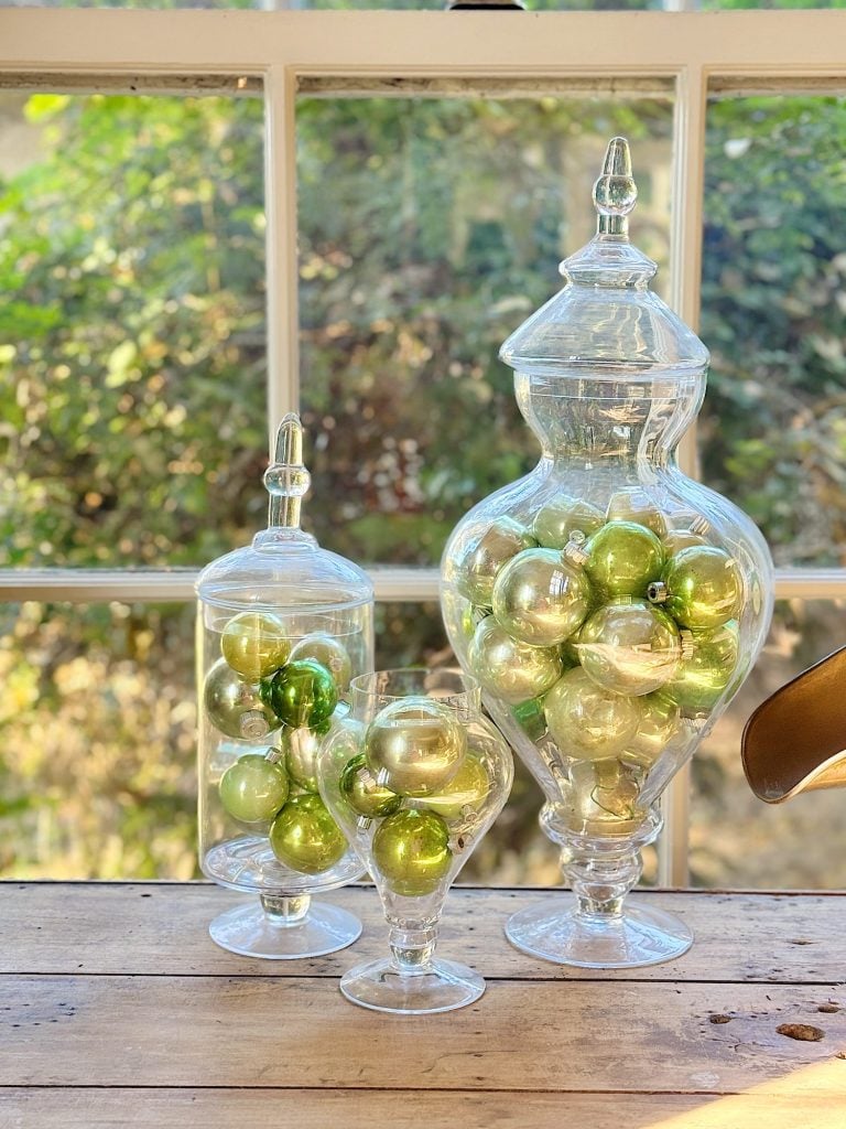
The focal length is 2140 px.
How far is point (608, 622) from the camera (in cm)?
120.7
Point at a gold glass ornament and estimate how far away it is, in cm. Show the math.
Pixel: (629, 647)
Edges: (577, 641), (680, 653)
Apparent size = √((680 − 577)² + (653 − 641)²) = 104 px
True size ≈ 5.8 cm
Depth = focal length × true size ÷ apparent size = 2140 × 5.8 ÷ 104 = 119.3 cm
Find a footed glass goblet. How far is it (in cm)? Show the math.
Pixel: (413, 818)
Edges: (410, 1012), (416, 669)
Apparent size = √((416 − 410)² + (1012 − 669)²) = 343 px
True size ≈ 19.3 cm
Depth = focal length × true size ÷ apparent size = 2140 × 19.3 ÷ 343 = 120.4 cm
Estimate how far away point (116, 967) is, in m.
1.266
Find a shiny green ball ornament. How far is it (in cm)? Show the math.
Pixel: (415, 746)
Edges: (370, 765), (462, 724)
Apparent size = √((462 − 370)² + (765 − 724)²) = 101 px
True size ≈ 5.5 cm
Depth = focal length × true size ÷ apparent size = 2140 × 5.5 ÷ 101 = 116.5 cm
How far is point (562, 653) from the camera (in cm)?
124.2
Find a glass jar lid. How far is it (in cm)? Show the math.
Pixel: (606, 300)
Edges: (599, 375), (624, 138)
Apparent size = √((624 − 599)² + (375 − 138)²) = 238 px
True size ≈ 14.3 cm
Depth = focal length × true size ÷ apparent size = 2140 × 14.3 ÷ 238 = 128.6 cm
